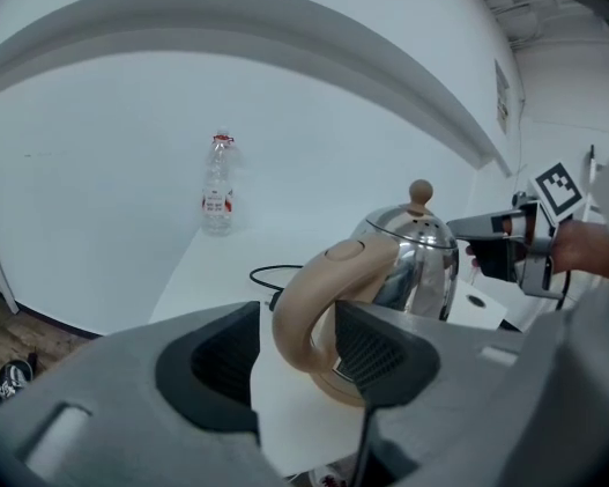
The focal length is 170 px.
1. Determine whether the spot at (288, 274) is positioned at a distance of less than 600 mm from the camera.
Yes
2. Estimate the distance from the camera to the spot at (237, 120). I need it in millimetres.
417 mm
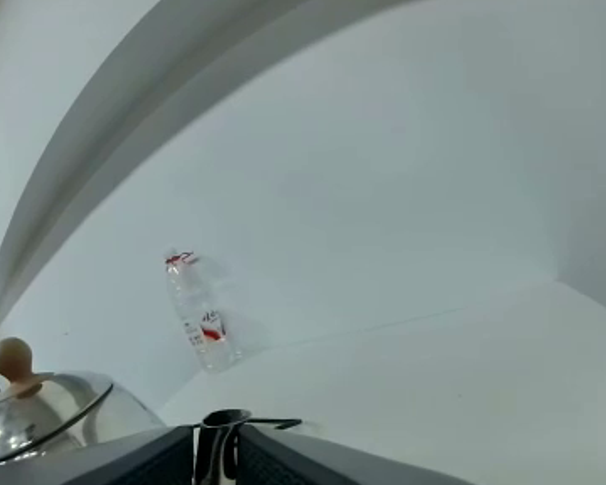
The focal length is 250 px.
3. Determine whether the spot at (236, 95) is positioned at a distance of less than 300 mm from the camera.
No
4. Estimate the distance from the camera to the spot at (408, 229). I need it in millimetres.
479 mm
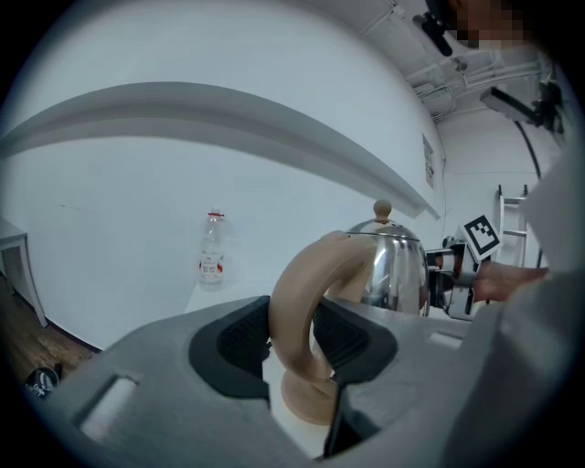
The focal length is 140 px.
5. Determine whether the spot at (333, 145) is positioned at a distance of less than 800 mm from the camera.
Yes
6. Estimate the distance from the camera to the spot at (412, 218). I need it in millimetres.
1162 mm
